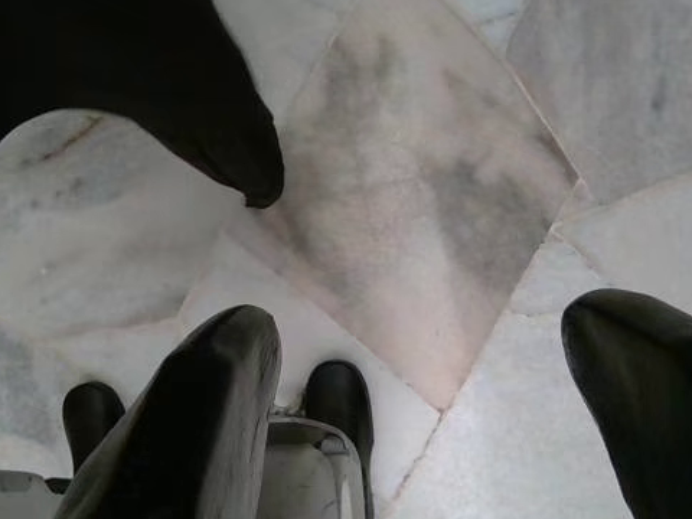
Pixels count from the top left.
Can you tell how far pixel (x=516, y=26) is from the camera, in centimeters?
67.0
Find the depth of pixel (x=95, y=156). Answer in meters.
0.679
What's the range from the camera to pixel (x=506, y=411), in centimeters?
63.1
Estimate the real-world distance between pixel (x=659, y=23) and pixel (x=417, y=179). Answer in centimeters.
32.4
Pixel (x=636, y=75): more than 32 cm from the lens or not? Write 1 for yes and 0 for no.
1
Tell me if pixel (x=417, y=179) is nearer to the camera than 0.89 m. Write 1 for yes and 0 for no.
1
